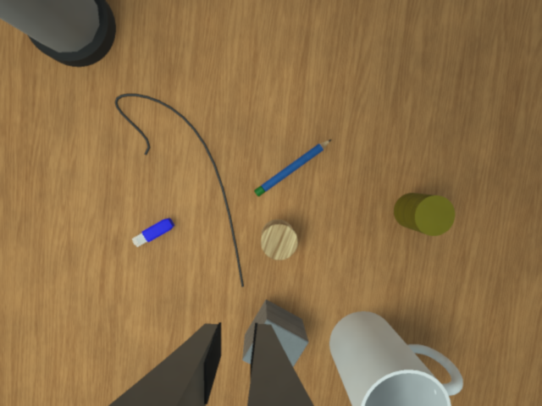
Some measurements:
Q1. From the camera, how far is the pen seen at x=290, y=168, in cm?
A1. 34.0 centimeters

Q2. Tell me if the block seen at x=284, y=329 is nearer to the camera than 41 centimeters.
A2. yes

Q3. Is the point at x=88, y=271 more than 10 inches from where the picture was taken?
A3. yes

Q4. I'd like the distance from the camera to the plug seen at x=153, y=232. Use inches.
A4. 13.3 inches

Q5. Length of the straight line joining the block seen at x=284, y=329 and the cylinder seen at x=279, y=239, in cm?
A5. 9.7 centimeters

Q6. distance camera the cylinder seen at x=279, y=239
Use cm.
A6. 32.0 centimeters

